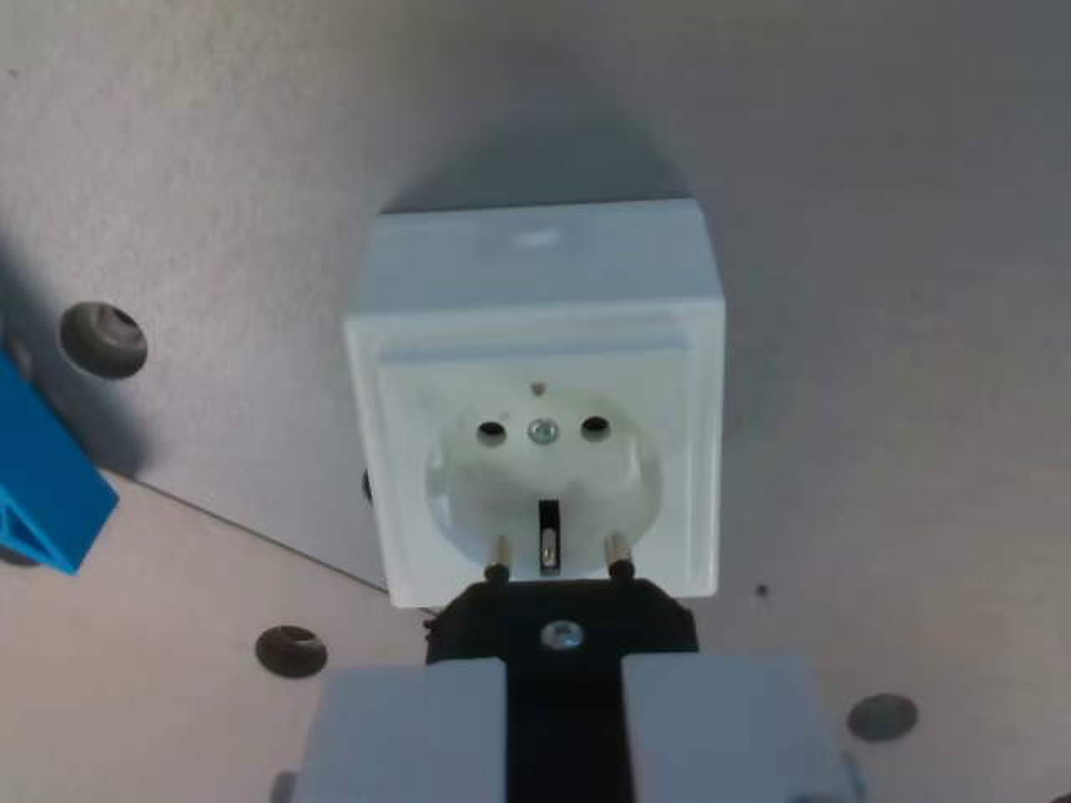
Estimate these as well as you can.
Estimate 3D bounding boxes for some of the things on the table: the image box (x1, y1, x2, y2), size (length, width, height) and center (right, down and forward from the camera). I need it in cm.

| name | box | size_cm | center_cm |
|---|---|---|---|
| white power socket | [345, 201, 725, 607] | [5.9, 5.8, 5.0] | [0.2, -0.2, 18.8] |

